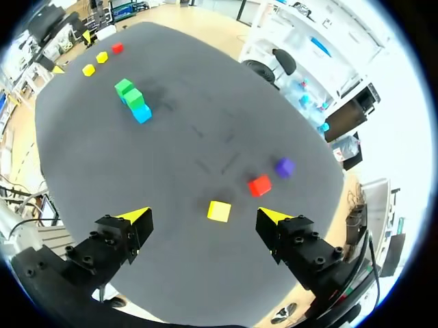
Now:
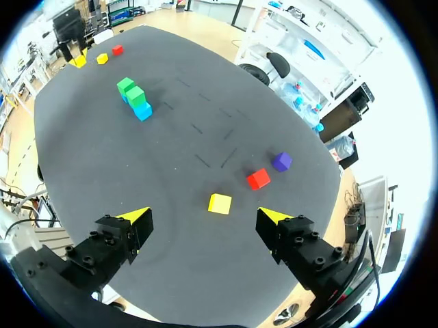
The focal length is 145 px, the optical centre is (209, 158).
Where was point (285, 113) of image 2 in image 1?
[290, 114]
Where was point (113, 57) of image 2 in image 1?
[112, 56]
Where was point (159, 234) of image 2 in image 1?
[158, 236]
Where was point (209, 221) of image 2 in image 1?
[209, 226]
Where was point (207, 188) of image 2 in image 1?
[207, 194]
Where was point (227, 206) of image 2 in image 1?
[226, 214]
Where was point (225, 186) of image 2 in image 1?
[225, 192]
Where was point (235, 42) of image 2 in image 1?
[240, 37]
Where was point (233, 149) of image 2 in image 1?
[235, 154]
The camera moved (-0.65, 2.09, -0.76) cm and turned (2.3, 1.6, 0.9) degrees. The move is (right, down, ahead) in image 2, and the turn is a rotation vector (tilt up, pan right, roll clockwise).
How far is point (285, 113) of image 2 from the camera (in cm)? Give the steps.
Same point in image 1: (290, 114)
Lens distortion: too large to triangulate
Estimated depth ≈ 38.4 cm
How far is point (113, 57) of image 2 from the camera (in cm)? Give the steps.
Same point in image 1: (112, 56)
Lens distortion: too large to triangulate
Estimated depth ≈ 34.3 cm
